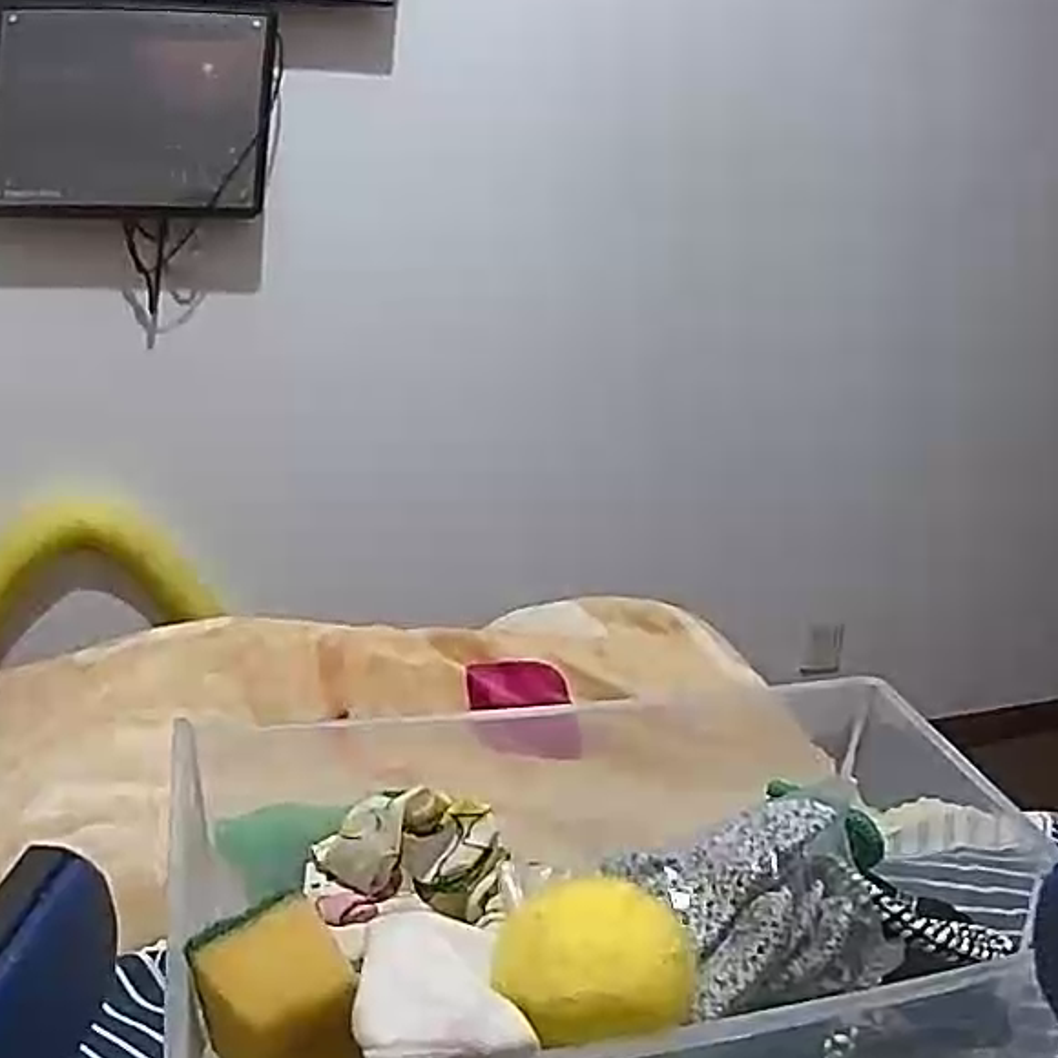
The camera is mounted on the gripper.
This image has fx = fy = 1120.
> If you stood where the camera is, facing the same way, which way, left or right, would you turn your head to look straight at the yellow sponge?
left
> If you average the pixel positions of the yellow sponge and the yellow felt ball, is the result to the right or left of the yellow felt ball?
left
